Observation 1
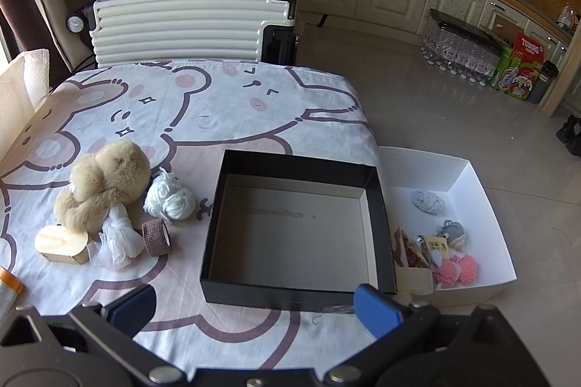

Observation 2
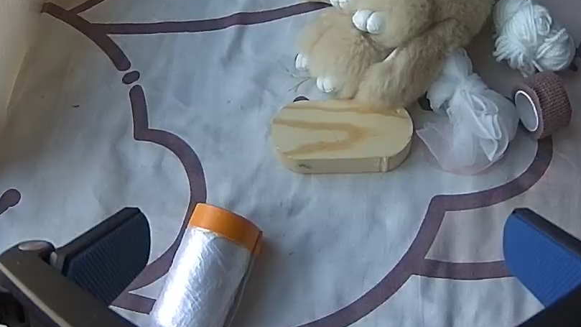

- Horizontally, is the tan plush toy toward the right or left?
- Right
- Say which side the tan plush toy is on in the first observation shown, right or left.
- Left
